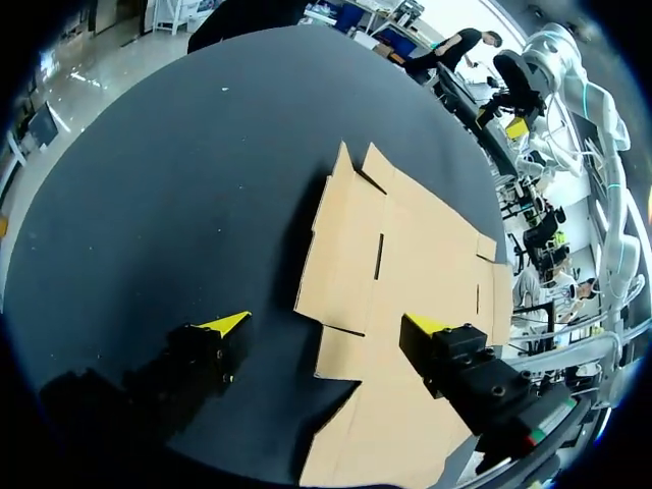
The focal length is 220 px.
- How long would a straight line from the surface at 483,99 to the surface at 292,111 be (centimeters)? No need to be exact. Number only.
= 169
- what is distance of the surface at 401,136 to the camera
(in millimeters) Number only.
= 279
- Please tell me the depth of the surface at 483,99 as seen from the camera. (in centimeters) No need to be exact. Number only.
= 102
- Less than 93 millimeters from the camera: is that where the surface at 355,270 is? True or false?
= false
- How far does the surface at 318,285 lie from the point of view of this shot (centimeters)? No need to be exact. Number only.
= 14
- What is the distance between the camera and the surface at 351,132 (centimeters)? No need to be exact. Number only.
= 23
